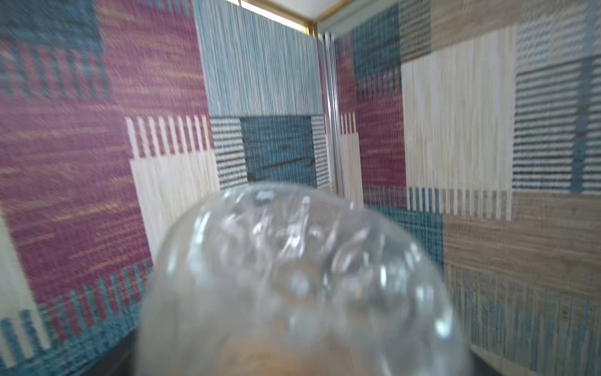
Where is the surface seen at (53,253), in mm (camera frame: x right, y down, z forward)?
(-320, 89, 283)

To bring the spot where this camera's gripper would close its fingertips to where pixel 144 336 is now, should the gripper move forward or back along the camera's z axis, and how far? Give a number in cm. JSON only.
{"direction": "back", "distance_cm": 2.3}

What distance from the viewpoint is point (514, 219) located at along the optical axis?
45.8cm

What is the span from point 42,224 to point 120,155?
0.121 metres

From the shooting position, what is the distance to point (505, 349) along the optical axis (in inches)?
20.54

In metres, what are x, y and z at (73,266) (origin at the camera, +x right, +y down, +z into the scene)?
(-0.308, 0.111, 0.296)

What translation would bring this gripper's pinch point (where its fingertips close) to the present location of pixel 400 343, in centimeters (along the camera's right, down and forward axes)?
(6.1, 3.3, 2.1)

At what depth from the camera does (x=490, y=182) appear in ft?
1.551

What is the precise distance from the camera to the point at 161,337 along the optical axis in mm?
77

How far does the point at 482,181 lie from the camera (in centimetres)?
48.2

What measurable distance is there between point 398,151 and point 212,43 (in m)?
0.527

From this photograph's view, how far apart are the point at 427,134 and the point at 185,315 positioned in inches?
24.28

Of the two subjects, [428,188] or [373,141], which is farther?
[373,141]

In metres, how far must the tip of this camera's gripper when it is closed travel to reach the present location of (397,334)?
0.076

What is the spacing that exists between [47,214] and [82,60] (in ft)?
0.662

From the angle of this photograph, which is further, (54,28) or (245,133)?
(245,133)

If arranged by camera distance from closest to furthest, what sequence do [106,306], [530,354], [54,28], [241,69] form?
1. [54,28]
2. [106,306]
3. [241,69]
4. [530,354]

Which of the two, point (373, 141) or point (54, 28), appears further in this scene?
point (373, 141)

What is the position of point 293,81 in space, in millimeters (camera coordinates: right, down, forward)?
(6, -246, 546)

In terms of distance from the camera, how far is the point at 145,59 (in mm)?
338

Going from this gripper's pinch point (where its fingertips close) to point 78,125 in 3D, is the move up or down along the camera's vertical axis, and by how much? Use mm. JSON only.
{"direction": "up", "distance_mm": 125}

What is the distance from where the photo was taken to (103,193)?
31.3 cm

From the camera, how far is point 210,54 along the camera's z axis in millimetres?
405

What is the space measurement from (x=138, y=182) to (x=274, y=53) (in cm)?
39.1

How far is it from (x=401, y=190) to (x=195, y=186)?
554 mm

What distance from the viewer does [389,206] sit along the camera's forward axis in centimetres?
65.9

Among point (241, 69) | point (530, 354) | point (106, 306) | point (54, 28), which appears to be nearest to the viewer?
point (54, 28)
